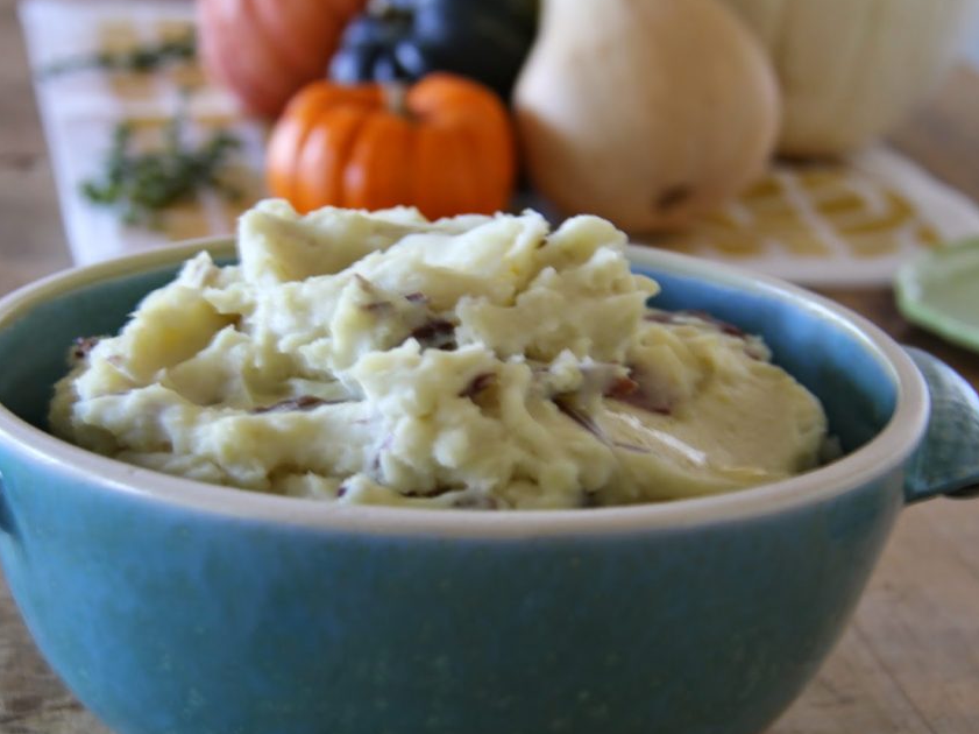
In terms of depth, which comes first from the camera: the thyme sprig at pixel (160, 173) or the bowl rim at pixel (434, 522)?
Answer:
The bowl rim.
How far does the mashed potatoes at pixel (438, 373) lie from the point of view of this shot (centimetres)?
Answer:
Roughly 41 cm from the viewpoint.
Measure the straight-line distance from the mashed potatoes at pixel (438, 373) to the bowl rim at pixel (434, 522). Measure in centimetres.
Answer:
It's about 4 cm.
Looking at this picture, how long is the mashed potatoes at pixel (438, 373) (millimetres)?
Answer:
It's 151 mm long.
